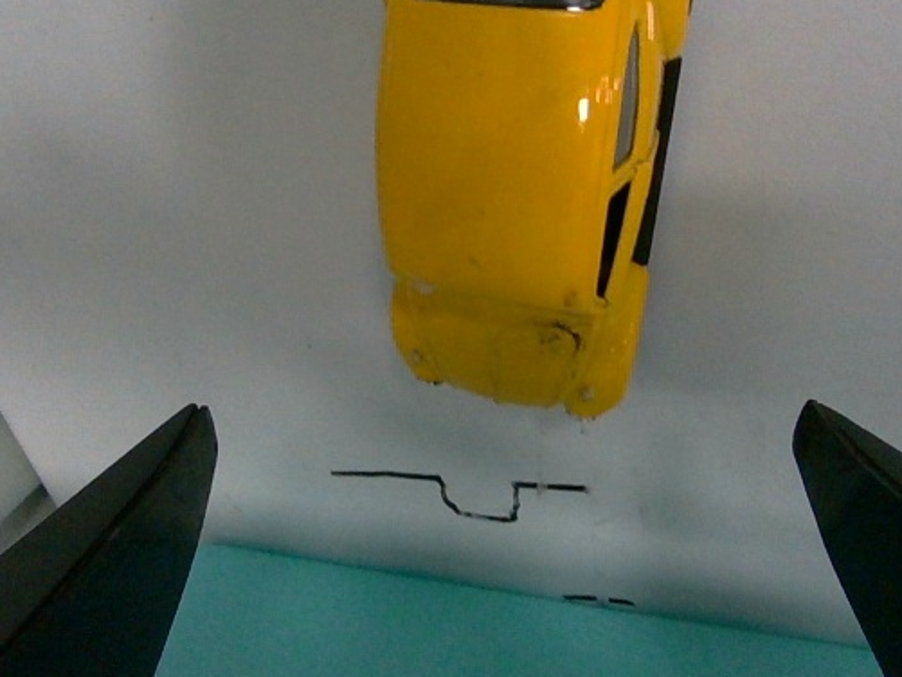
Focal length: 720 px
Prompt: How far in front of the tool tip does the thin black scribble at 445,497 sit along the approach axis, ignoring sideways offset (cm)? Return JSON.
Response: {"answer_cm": 6.0}

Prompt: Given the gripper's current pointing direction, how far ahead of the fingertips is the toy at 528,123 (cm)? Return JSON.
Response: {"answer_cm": 1.1}

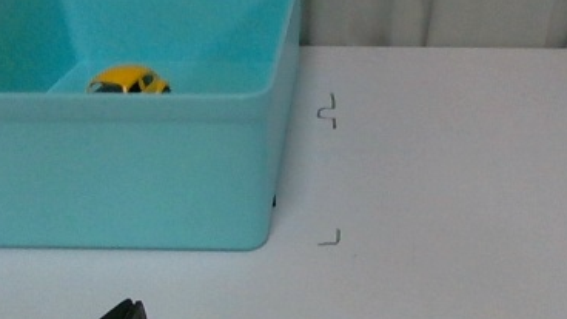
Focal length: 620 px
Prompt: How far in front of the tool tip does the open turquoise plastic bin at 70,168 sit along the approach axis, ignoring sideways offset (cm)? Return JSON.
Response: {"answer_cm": 21.6}

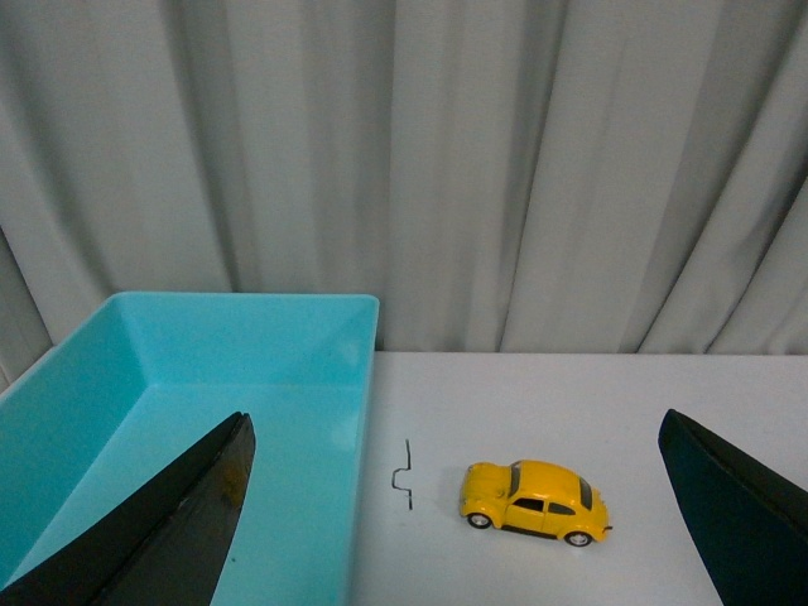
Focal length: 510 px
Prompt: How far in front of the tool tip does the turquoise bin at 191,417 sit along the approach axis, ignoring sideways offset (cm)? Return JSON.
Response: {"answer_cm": 27.1}

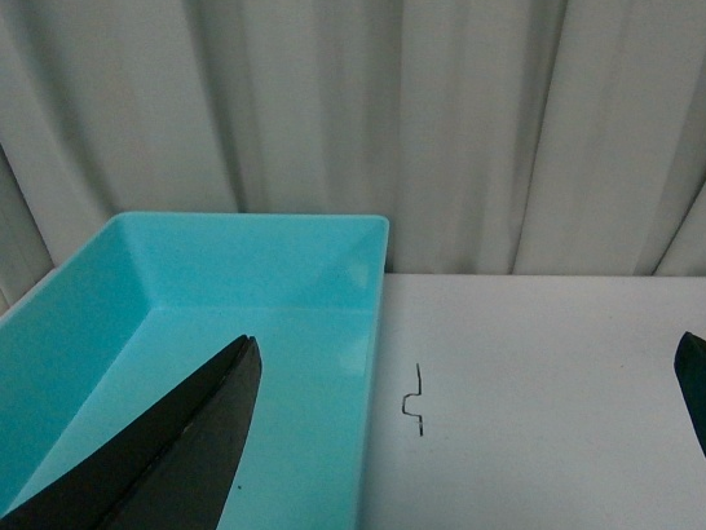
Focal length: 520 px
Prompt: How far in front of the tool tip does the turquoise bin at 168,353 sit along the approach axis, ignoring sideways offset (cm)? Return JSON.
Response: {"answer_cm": 25.4}

